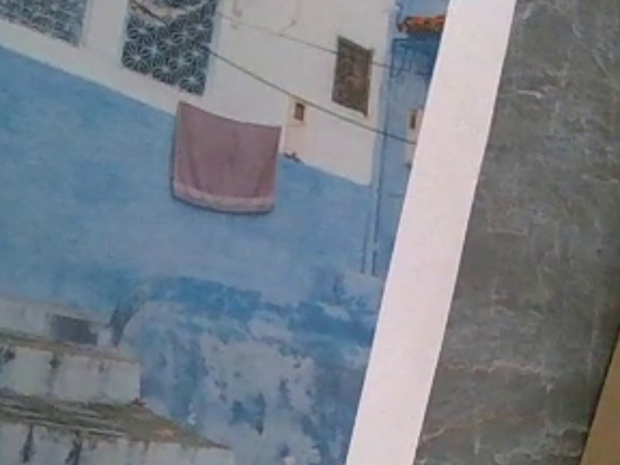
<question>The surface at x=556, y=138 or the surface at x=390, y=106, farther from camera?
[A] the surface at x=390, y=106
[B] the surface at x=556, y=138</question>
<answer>B</answer>
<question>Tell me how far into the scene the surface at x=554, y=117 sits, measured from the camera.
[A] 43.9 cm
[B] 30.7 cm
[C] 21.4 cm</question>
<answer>C</answer>
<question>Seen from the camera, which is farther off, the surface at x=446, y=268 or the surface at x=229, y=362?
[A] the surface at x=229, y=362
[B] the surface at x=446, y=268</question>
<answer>B</answer>
